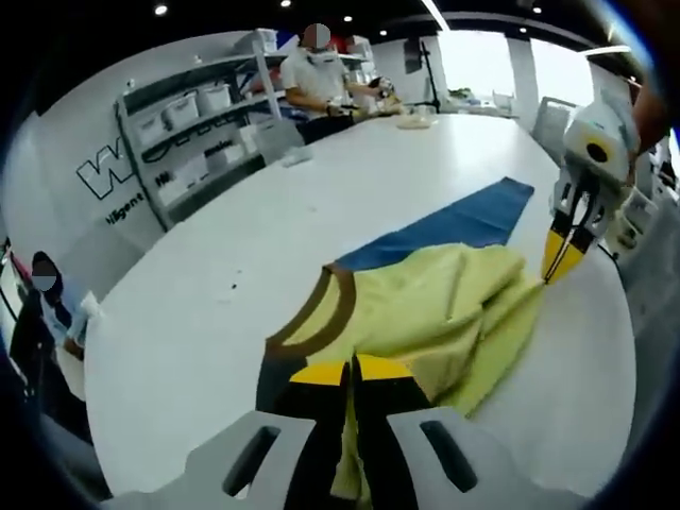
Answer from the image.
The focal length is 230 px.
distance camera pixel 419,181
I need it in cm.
Maybe 46.4 cm.

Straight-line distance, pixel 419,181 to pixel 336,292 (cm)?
approx 33.9 cm

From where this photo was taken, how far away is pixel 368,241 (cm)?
I'd say 33.1 cm.

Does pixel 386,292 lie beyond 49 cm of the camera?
No.

